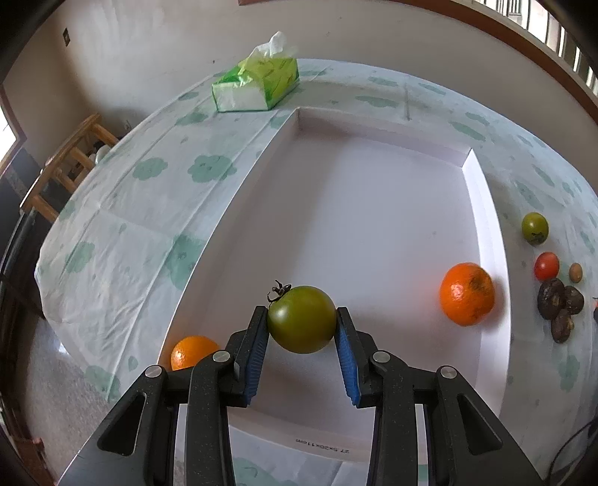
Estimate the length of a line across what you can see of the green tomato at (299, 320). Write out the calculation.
Physical size ≈ 3.4 cm
Edges: (295, 353), (305, 285)
Size in pixels = √((305 - 295)² + (353 - 285)²) = 69 px
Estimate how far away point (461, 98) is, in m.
0.334
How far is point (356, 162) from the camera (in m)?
0.209
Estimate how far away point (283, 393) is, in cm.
12.0
